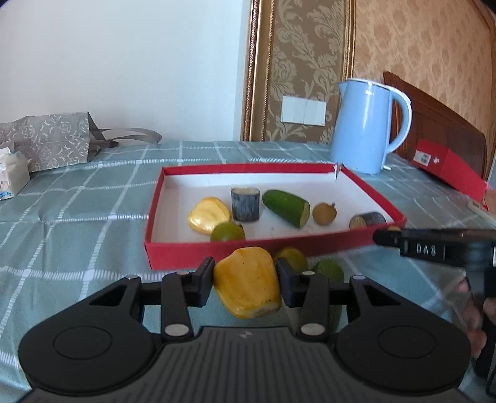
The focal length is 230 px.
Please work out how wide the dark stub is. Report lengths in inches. 1.4 inches
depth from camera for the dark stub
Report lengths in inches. 10.9 inches
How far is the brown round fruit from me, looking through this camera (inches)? 11.4 inches
